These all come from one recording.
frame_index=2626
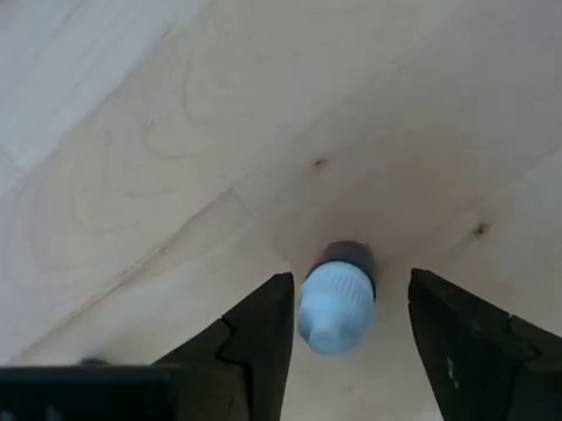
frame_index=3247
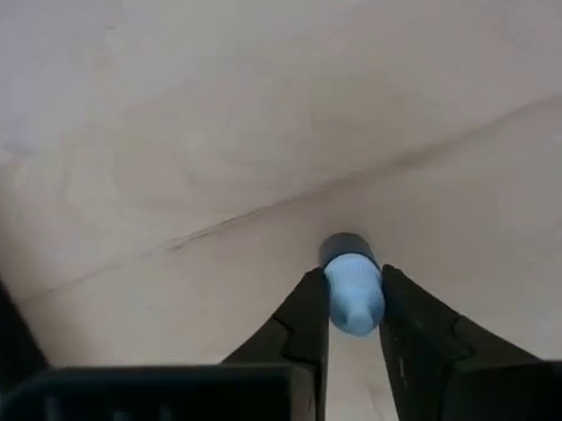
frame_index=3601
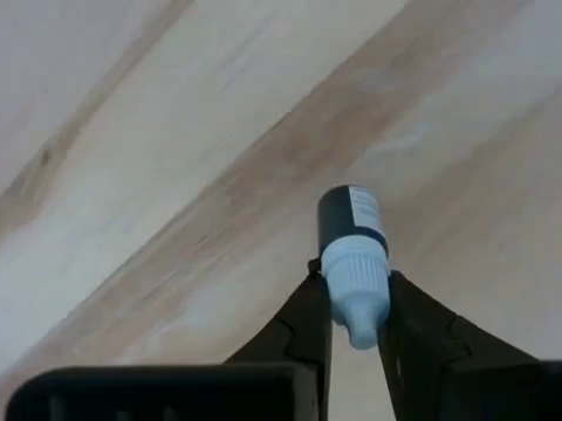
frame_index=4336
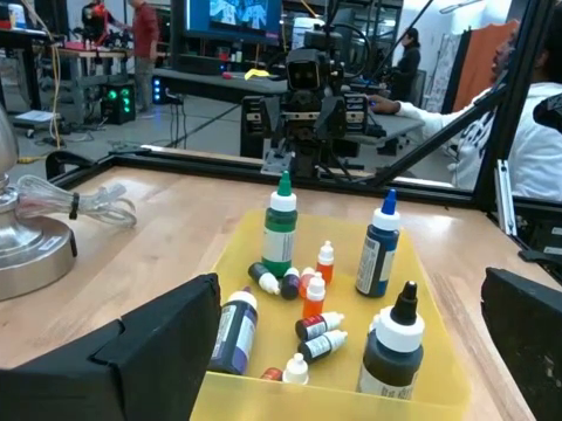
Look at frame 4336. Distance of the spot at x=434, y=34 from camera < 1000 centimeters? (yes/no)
Yes.
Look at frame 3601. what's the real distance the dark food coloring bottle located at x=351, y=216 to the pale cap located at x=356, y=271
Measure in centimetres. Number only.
1.7
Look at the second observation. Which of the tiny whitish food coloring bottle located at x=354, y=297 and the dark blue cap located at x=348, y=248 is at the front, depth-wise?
tiny whitish food coloring bottle
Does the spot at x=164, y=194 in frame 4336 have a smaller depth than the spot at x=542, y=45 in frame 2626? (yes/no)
No.
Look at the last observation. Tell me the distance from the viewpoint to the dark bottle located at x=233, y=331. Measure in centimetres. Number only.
28.7
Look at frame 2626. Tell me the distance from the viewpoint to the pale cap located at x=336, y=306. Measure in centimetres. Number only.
8.5
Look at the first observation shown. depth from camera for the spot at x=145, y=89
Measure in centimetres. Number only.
12.3
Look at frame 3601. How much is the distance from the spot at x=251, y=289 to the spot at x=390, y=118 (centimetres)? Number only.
7.6
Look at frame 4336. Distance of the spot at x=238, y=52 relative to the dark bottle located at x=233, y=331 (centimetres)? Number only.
128.0
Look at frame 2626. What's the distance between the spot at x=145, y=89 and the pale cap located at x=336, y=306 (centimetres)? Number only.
8.9
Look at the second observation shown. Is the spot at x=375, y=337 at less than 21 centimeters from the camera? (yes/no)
Yes.
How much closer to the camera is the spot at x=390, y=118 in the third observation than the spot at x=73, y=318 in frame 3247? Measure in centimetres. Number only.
3.5
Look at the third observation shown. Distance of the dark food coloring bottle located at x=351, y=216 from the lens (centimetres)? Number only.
9.4
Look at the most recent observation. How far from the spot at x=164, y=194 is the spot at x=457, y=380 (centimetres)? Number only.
51.9
